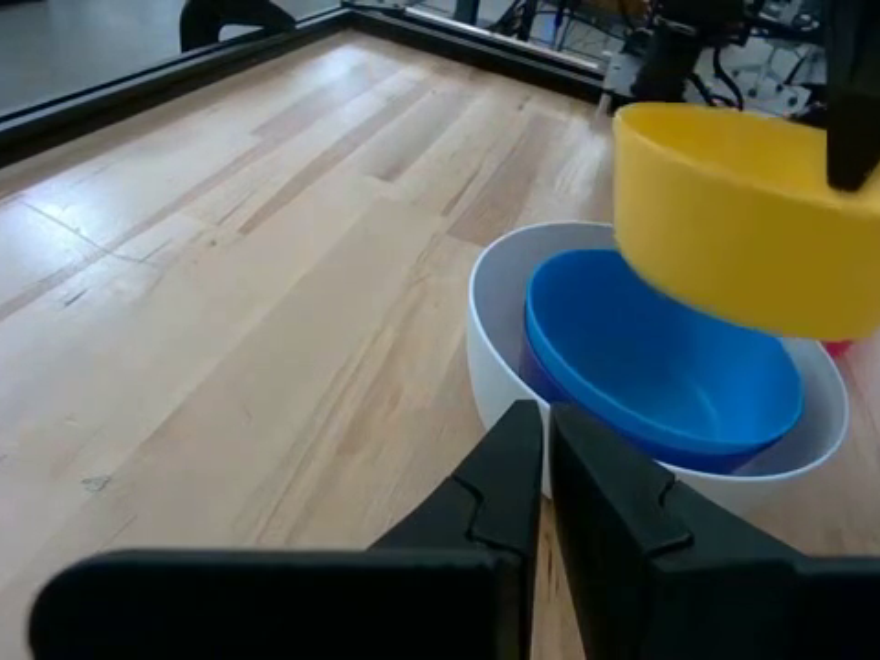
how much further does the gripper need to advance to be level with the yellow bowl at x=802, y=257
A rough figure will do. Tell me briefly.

Looks like 6cm.

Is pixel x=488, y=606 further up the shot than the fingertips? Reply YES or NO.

NO.

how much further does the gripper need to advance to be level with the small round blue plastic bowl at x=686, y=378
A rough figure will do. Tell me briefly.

Looks like 18cm.

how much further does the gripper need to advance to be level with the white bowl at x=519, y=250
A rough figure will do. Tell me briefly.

Looks like 18cm.

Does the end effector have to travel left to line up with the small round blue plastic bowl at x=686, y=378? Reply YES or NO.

NO

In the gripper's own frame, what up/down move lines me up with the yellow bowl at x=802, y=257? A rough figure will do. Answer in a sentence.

The up/down move of the end effector in its own frame that lines it up with the yellow bowl at x=802, y=257 is 2cm up.

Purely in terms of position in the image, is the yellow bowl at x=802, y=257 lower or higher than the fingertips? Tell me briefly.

The yellow bowl at x=802, y=257 is higher in the image.

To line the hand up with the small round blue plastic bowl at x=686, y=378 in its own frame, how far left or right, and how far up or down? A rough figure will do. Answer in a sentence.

It's 9cm right and 7cm down in the gripper's frame.

